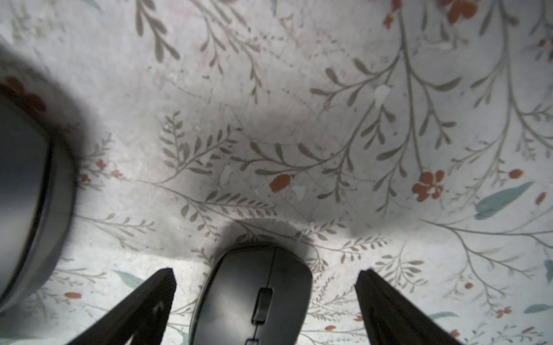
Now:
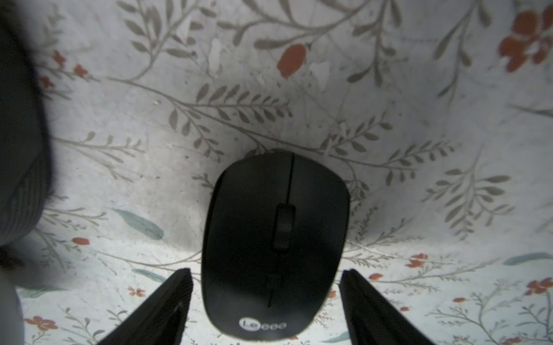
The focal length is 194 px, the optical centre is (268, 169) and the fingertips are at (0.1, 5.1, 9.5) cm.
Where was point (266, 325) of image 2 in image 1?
out of view
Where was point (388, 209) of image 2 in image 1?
[342, 279]
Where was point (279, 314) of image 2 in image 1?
out of view
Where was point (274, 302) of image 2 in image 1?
out of view
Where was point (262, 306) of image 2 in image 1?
out of view
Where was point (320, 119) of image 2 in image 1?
[296, 218]
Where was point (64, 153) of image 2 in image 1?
[82, 227]
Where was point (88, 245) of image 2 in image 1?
[79, 298]
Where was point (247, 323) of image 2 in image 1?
out of view
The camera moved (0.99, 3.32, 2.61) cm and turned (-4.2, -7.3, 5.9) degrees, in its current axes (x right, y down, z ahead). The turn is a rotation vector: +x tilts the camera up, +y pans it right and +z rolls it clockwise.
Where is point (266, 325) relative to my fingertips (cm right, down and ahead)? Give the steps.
Same point in image 1: out of view, so can't triangulate
Depth ≈ 8.8 cm
Right of the camera ≈ -0.1 cm
Down from the camera ≈ 6.7 cm
From the fingertips = (right, down, depth) − fingertips = (-0.1, 6.7, 8.8) − (0.1, 5.1, 9.5) = (-0.2, 1.6, -0.7) cm
Would the fingertips close on that exact spot? maybe
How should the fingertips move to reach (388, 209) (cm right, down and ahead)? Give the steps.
Same point in image 1: (342, 279)
Lens distortion: small, but non-square pixels can throw off triangulation
Depth ≈ 9.8 cm
Right of the camera = (x − centre x) × depth ÷ focal length = (388 − 268) × 9.8 ÷ 194 = 6.1 cm
Down from the camera = (y − centre y) × depth ÷ focal length = (209 − 169) × 9.8 ÷ 194 = 2.0 cm
From the fingertips = (right, down, depth) − fingertips = (6.1, 2.0, 9.8) − (0.1, 5.1, 9.5) = (6.0, -3.1, 0.3) cm
Would the fingertips close on that exact spot? no
